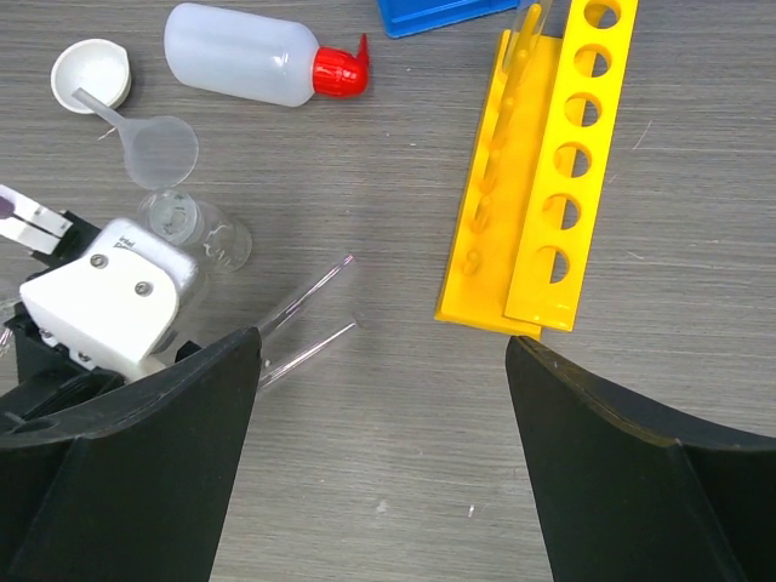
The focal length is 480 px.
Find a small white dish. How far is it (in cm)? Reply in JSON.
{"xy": [95, 66], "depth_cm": 38.7}
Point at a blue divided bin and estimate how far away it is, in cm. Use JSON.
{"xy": [403, 21], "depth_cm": 37.1}
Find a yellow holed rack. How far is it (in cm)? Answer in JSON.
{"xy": [507, 163], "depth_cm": 34.3}
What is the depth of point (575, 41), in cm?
28.2
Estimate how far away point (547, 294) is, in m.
0.264
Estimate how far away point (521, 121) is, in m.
0.350
